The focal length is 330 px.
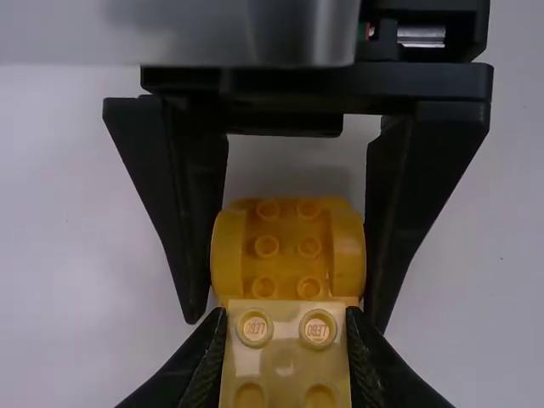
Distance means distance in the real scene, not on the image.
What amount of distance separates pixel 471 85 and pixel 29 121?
225mm

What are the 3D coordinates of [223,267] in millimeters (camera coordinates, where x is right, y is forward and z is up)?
(-18, 104, -19)

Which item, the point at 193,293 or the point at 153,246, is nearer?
the point at 193,293

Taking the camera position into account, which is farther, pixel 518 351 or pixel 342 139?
pixel 342 139

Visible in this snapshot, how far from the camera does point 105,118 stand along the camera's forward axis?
90 millimetres

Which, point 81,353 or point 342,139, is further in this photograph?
point 342,139

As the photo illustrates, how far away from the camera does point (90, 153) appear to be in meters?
0.180

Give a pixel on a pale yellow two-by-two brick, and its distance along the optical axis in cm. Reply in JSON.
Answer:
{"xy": [286, 370], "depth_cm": 8.3}

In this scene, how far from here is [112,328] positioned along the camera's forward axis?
0.135 meters

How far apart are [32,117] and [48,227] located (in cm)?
8.0

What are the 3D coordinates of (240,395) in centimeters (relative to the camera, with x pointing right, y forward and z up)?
(-1.0, 8.1, -4.6)

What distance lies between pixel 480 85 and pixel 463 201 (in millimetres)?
95

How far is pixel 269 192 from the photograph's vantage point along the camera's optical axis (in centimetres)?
16.5

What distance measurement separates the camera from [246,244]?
0.357ft

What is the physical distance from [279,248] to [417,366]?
7.4cm

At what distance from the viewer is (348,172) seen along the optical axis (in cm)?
17.0

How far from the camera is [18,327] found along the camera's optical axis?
136 millimetres

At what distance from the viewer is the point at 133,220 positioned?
0.159 meters
